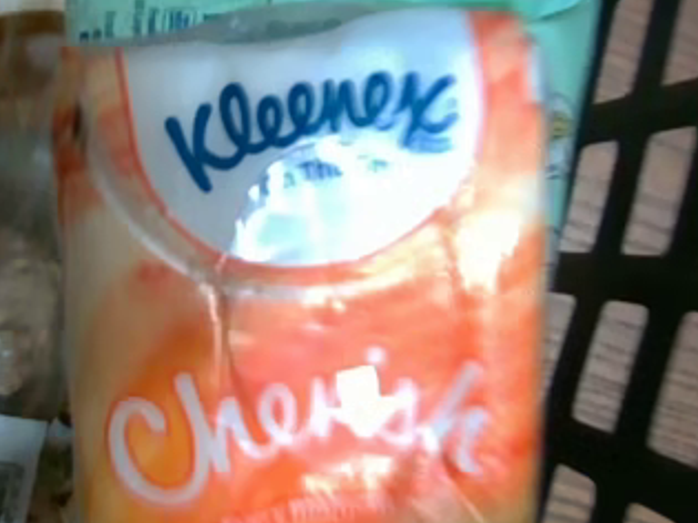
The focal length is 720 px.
Weighing point (648, 306) against point (16, 138) for camera distance, the nearer is point (648, 306).
Measured from the camera, point (127, 56) is 3 inches away.
Of point (652, 340) and point (577, 176), the one in front from the camera's view is point (652, 340).
Seen from the camera, point (333, 63) lies at a depth of 3 inches.
Relative to the camera, point (142, 131) sits at a depth of 3 inches.
